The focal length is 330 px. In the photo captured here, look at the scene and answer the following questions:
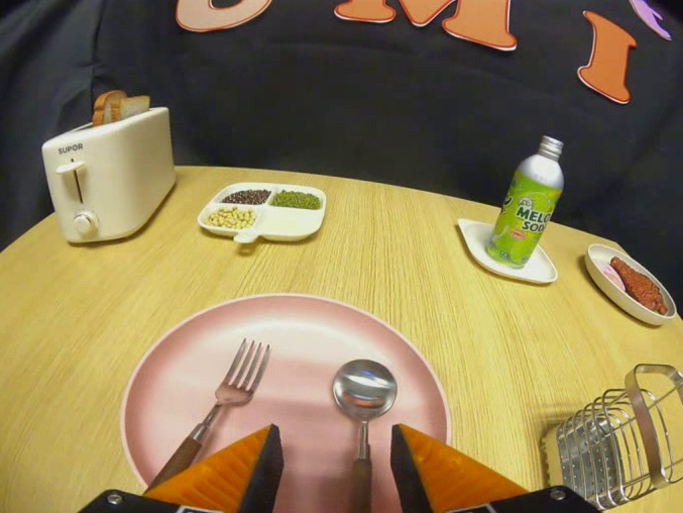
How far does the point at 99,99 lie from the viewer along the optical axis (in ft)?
0.942

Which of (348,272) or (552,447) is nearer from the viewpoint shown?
(552,447)

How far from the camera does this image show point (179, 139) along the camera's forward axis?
0.676m

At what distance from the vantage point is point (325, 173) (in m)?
0.674

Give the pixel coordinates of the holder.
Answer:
(627, 436)

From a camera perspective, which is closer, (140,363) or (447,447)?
(447,447)

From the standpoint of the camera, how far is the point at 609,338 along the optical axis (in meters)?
0.287

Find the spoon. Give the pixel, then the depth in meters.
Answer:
(359, 447), 0.169 meters

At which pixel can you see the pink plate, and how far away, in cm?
(289, 324), 25.3 cm

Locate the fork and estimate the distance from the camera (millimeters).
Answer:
(226, 395), 188 millimeters

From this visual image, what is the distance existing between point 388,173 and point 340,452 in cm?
59.4

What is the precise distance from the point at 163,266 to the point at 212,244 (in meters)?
0.065

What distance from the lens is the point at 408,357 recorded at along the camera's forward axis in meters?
0.220

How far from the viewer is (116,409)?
16.8 centimetres

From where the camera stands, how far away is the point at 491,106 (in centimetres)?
52.4

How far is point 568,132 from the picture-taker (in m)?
0.513

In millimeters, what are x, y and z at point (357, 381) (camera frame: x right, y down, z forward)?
(11, 93, 201)

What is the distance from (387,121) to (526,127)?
10.79 inches

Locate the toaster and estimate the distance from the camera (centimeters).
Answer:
[107, 173], 28.7 centimeters

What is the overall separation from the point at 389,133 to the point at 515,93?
0.272m

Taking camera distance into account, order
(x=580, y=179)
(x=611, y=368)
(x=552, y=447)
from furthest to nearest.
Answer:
(x=580, y=179)
(x=611, y=368)
(x=552, y=447)

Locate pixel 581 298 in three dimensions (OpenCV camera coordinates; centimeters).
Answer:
(32.0, 5.1, 35.4)
